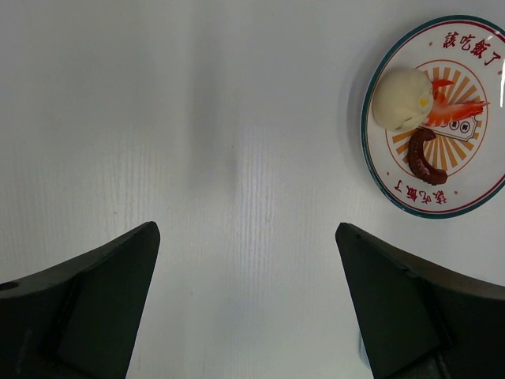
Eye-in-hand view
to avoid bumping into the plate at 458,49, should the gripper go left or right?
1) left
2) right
1
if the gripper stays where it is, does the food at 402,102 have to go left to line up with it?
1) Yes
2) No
1
